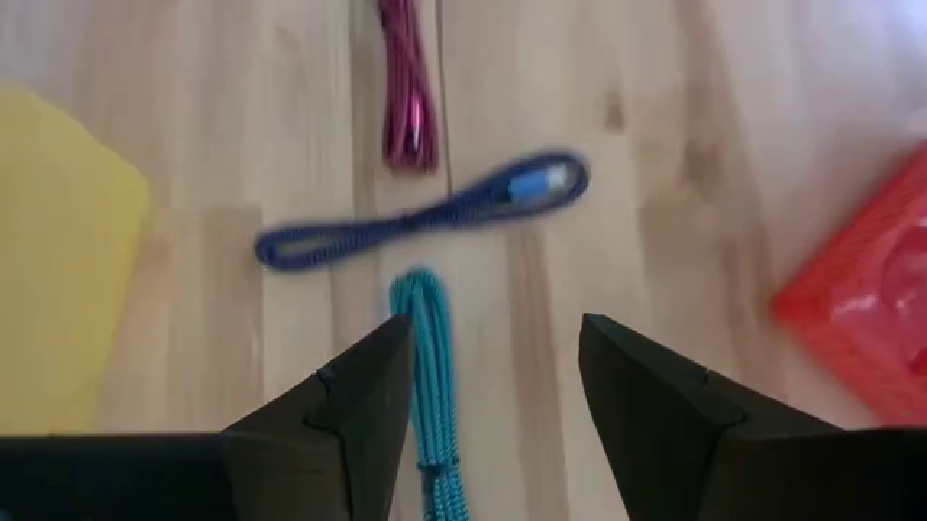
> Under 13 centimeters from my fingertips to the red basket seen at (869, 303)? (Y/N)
N
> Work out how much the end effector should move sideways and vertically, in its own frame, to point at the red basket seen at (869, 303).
right 15.8 centimeters / down 3.0 centimeters
